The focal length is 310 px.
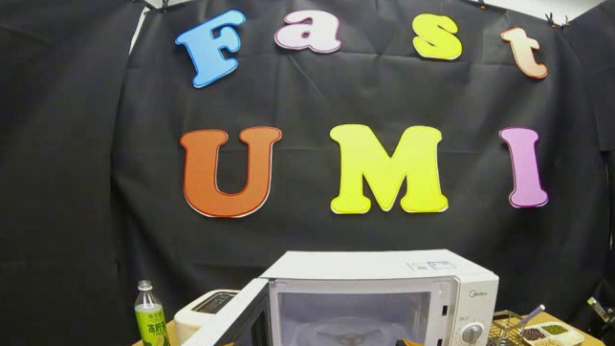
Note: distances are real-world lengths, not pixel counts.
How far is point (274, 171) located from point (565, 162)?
0.976 m

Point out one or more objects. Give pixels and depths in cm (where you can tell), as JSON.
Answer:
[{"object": "toaster", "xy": [202, 310], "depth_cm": 47.6}, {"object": "green bottle", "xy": [151, 332], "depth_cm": 46.5}, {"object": "white microwave", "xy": [378, 308]}]

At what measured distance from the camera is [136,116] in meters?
0.868

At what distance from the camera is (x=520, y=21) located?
35.44 inches

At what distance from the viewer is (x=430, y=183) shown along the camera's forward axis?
0.832 metres

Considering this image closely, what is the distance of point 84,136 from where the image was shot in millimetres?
732

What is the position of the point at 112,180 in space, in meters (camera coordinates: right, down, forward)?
(-0.614, 0.004, 0.824)

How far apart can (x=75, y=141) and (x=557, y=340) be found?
1379 mm

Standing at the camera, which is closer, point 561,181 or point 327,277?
point 327,277

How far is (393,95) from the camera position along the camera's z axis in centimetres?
91.3

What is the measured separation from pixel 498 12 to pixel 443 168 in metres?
0.871

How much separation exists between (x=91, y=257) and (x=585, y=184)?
1.625 meters

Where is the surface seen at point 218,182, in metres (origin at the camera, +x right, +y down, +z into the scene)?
(-0.259, 0.025, 0.865)

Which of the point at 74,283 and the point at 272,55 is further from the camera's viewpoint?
the point at 272,55

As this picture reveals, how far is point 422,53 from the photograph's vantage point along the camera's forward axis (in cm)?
92.8

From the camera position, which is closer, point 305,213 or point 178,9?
point 305,213

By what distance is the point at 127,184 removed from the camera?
2.712ft

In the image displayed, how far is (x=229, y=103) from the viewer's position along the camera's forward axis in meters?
0.922
